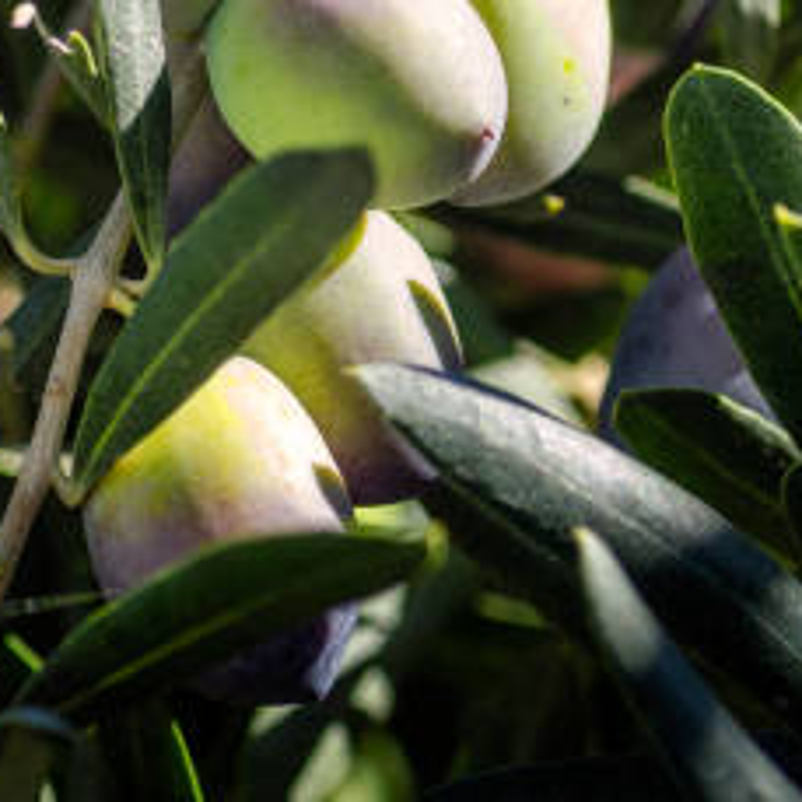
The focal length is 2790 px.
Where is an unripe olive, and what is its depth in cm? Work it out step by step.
Location: (222, 502)
Opposite edges: (190, 397), (285, 702)
Size in the image = sqrt((285 - 190)^2 + (702 - 397)^2) = 319 px
Actual size ≈ 2.1 cm
Depth = focal length * actual size / size in the image = 2790 * 2.1 / 319 = 18.4 cm
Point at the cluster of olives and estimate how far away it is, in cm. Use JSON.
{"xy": [383, 82], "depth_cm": 18.2}
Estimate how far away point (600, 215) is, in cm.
24.7
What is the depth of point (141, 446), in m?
0.189
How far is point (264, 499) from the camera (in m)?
0.184
